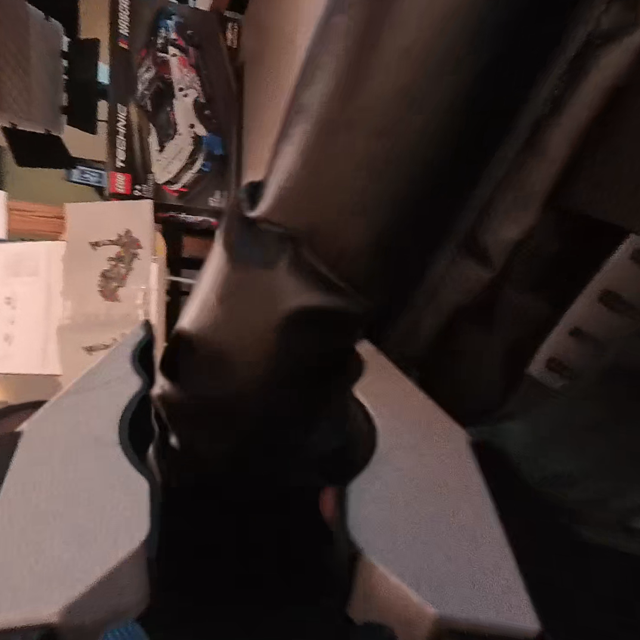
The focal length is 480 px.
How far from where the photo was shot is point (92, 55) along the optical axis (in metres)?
0.984

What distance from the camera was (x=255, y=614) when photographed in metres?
0.126

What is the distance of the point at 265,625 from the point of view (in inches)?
4.91

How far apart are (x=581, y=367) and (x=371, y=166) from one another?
0.276ft

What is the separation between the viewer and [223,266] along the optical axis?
12.1 centimetres

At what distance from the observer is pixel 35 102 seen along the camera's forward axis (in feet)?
2.927

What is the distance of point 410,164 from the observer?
11.4 centimetres

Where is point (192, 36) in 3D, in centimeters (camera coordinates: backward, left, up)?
(-101.1, 26.7, 56.3)

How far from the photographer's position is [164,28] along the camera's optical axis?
984 mm

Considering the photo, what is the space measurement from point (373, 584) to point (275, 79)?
90.9 cm

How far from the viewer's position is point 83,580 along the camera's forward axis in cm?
5.8

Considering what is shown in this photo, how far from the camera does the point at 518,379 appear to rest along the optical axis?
14.4 centimetres

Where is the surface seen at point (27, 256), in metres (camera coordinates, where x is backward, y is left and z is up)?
(-0.968, 0.632, 0.133)

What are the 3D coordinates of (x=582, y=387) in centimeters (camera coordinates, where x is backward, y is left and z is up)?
(-15.6, -7.7, -2.2)
